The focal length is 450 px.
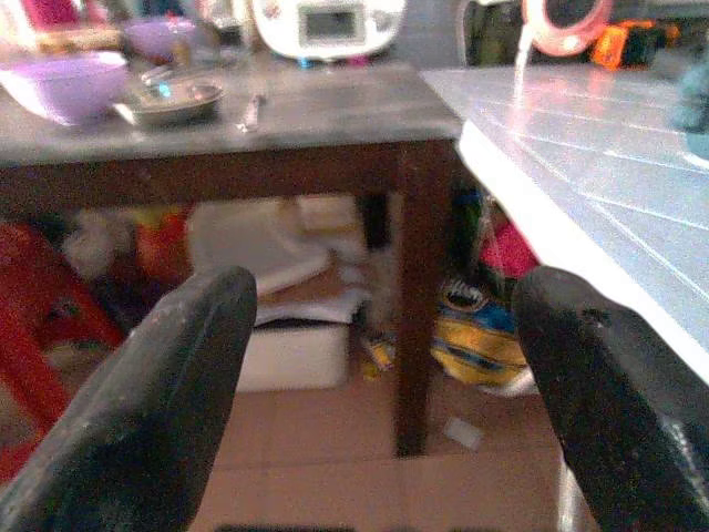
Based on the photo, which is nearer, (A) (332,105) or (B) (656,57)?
(A) (332,105)

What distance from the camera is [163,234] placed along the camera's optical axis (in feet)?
3.445

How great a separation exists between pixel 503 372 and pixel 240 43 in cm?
86.5

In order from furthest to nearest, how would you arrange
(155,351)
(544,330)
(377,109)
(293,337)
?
(293,337) → (377,109) → (544,330) → (155,351)

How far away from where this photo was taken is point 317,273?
1005 mm

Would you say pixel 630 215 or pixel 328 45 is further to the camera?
pixel 328 45

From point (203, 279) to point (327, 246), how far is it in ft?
3.191

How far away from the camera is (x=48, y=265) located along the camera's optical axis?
0.847m

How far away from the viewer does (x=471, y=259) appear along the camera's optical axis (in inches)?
39.07

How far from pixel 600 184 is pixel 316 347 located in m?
0.740

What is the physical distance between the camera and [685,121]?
34.9 cm

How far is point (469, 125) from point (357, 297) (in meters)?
0.525

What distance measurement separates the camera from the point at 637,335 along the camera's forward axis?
0.225 feet

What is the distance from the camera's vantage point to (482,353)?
85.8cm

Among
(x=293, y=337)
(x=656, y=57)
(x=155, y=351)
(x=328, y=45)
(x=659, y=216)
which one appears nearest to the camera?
(x=155, y=351)

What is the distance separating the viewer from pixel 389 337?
104.4 cm

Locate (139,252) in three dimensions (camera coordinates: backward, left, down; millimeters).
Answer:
(-1080, 534, -31)

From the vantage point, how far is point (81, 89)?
0.526 metres

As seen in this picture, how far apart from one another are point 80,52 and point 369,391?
2.992ft

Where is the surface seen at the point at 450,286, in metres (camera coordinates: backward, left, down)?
(-0.986, -0.198, 0.048)

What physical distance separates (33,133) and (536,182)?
0.557m

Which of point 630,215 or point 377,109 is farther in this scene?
point 377,109

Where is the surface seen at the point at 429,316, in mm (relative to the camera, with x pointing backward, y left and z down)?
(-714, -110, 82)
